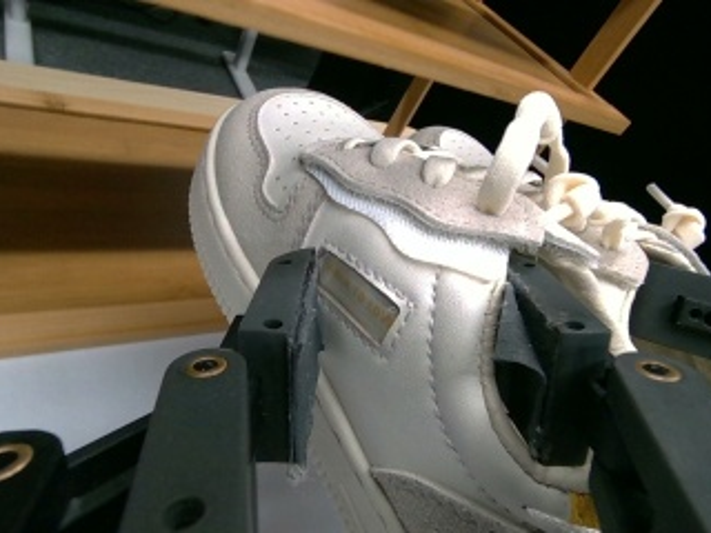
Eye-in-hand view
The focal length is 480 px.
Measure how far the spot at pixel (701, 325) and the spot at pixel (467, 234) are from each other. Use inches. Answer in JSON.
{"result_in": 3.3}
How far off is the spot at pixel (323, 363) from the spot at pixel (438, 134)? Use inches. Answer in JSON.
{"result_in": 5.0}
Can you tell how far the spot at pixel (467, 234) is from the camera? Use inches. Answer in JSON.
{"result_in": 3.8}
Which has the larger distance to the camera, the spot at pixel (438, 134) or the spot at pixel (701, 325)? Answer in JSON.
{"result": "spot at pixel (438, 134)"}
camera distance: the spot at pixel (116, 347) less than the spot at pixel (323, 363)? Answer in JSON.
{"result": false}
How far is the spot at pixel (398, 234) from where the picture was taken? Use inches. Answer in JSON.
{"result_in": 3.9}
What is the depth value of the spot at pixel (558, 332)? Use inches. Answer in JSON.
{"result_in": 2.9}
